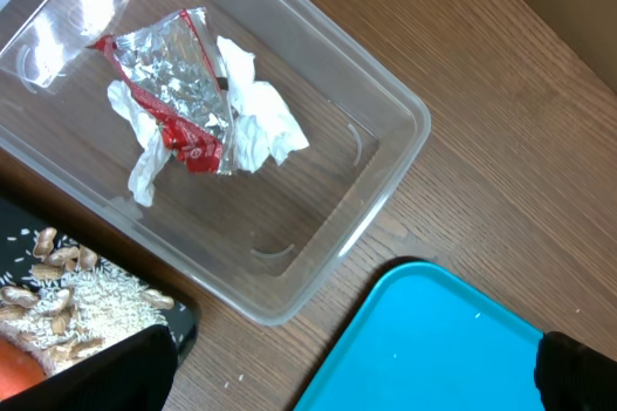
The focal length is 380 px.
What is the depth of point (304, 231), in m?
0.347
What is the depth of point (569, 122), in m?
0.391
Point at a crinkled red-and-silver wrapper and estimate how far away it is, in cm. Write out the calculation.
Pixel: (164, 57)
Opposite edges: (148, 27), (198, 171)
Span in pixels = √((198 - 148)² + (171 - 27)²) = 152 px
True span ≈ 10.6 cm
Distance = focal length × true span / span in pixels = 380 × 10.6 / 152 = 26.5 cm
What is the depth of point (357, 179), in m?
0.355
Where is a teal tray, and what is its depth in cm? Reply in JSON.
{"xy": [430, 361], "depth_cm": 36.5}
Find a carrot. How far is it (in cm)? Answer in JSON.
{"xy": [11, 369], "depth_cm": 28.4}
